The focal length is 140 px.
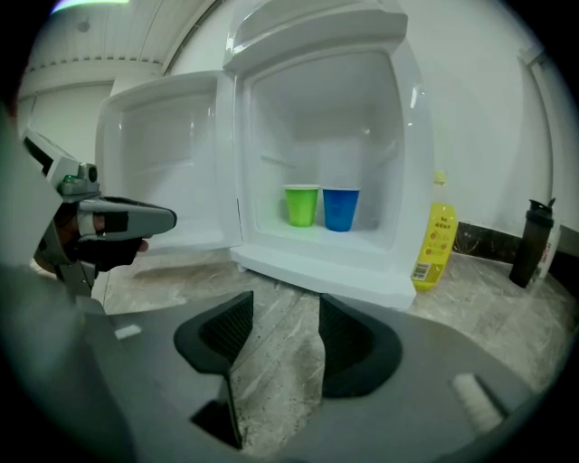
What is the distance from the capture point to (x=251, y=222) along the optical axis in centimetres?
25.2

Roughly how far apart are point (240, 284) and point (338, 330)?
20.4 centimetres

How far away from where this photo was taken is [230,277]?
247 mm

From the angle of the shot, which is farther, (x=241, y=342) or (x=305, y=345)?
(x=305, y=345)

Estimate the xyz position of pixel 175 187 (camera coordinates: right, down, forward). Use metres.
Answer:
(-0.219, -0.077, 0.217)

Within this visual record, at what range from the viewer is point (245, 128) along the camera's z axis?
0.672 feet

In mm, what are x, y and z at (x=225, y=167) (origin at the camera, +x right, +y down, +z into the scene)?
(-106, -100, 208)

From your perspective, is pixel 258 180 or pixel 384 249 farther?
pixel 258 180

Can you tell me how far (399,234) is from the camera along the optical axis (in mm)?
142

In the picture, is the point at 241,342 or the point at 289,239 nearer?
the point at 241,342

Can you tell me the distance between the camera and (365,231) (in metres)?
0.236

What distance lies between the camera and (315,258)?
0.214 m

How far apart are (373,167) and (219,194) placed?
0.312 meters

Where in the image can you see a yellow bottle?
(431, 232)

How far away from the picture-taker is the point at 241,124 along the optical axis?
199 mm

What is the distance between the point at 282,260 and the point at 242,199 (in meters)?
0.128

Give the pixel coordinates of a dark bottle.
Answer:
(534,241)

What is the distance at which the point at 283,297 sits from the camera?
199mm

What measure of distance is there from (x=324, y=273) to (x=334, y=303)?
0.107m
